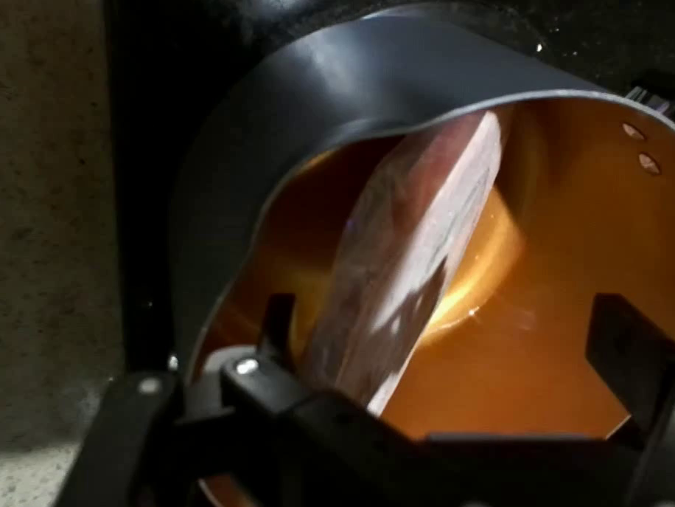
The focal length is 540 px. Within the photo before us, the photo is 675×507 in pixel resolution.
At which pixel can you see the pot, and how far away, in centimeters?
[601, 229], 28.9 centimeters

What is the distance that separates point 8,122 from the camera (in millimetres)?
278

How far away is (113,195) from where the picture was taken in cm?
31.6

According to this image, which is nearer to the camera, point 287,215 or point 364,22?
point 364,22

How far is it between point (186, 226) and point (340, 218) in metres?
0.13

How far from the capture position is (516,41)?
305 millimetres

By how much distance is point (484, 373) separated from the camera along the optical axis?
1.105 ft

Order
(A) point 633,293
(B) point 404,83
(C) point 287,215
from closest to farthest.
(B) point 404,83
(A) point 633,293
(C) point 287,215

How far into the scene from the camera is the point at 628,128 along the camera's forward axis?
21.3 centimetres

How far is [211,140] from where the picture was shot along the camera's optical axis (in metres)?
0.22

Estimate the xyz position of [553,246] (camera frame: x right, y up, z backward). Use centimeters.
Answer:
(13.3, 0.5, -33.1)

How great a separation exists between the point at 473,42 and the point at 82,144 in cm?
21.1

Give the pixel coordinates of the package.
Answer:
(421, 229)

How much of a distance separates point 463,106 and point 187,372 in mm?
109

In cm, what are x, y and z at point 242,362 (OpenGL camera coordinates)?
(-2.0, -2.3, -11.5)

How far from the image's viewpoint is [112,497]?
8.1 cm

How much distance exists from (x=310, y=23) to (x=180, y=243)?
126 mm

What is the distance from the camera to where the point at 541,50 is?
31.6 cm
